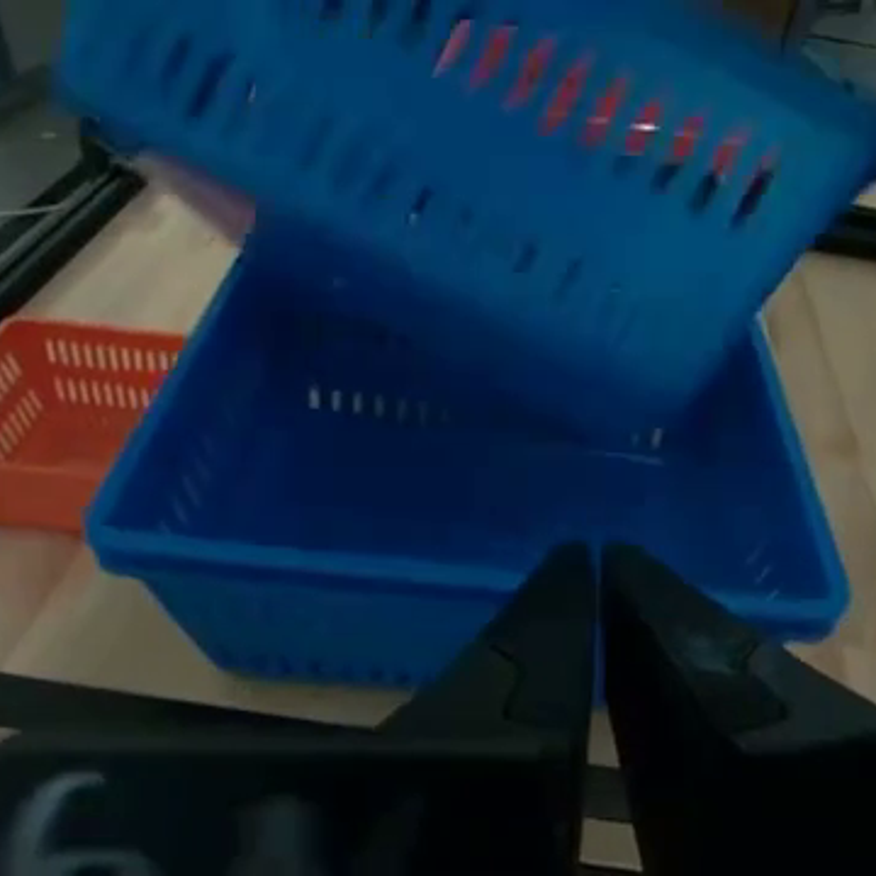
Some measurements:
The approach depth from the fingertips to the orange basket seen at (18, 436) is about 12.2 inches.
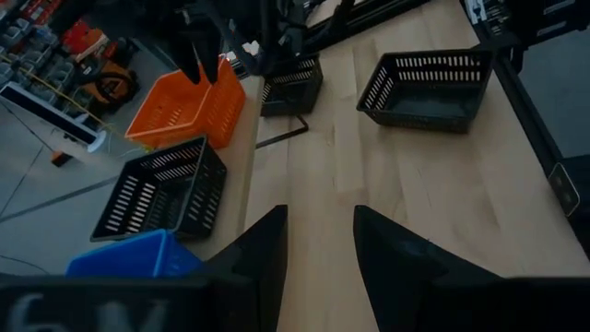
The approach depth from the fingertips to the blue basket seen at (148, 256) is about 6.0 inches.
